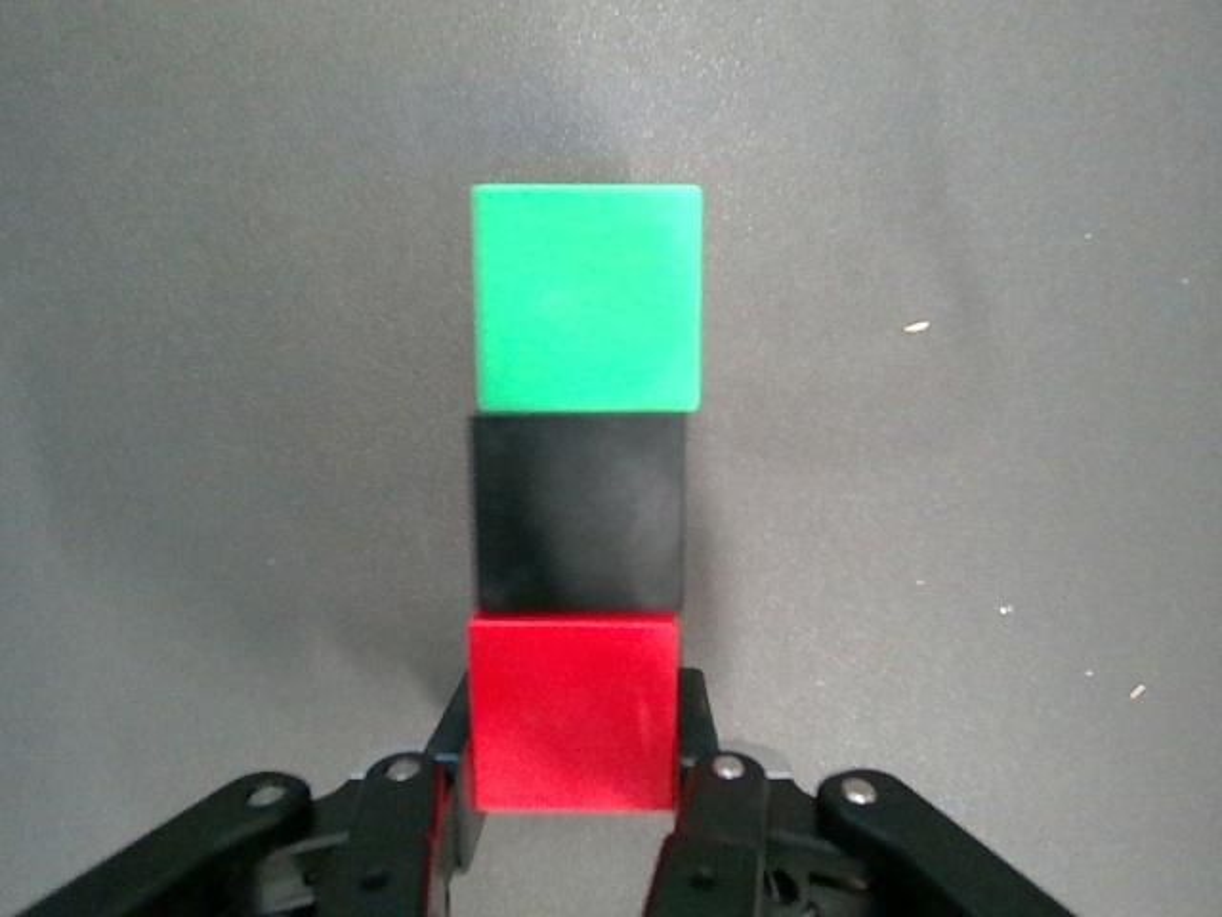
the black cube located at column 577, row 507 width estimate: 0.037 metres
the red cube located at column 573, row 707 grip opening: 0.036 metres
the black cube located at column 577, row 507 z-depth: 0.128 metres
